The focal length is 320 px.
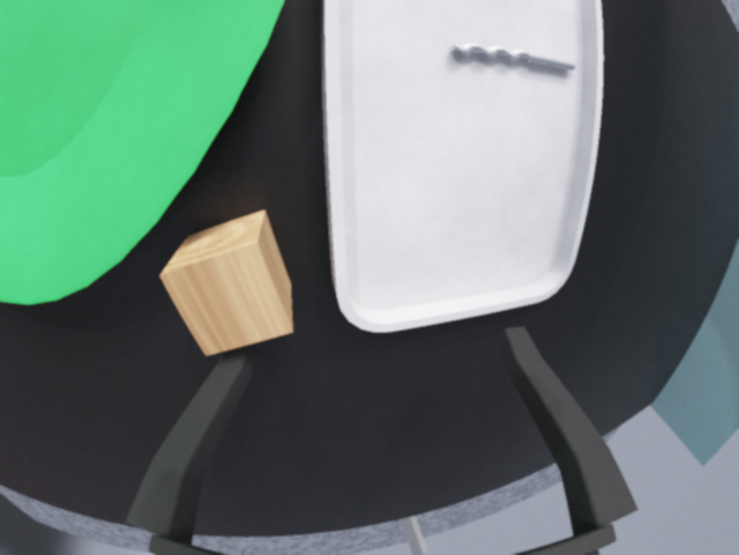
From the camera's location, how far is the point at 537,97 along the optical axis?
112 mm

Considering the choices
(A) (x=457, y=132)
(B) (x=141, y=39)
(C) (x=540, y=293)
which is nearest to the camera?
(B) (x=141, y=39)

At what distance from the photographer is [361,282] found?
13.6cm

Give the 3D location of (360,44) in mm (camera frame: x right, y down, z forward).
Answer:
(-3, -81, 90)

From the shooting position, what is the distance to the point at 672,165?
0.512ft

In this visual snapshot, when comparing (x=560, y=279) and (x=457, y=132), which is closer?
(x=457, y=132)

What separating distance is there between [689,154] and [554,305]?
20.0 centimetres

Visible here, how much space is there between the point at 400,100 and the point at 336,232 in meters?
0.055

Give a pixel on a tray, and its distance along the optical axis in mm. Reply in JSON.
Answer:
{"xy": [456, 154], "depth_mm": 118}

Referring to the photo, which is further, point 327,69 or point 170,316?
point 170,316

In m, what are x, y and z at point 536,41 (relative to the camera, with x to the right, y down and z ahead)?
(0.074, -0.104, 0.098)

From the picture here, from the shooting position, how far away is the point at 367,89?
9.9cm

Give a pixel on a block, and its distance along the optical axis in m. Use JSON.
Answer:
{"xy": [231, 285], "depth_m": 0.090}

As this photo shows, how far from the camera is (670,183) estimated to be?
0.537 ft

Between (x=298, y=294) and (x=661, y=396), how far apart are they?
785mm

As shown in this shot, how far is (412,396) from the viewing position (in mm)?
187

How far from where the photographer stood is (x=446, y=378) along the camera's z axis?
0.613 feet

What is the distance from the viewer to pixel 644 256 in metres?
0.192

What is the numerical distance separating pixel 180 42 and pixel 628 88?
22.4cm
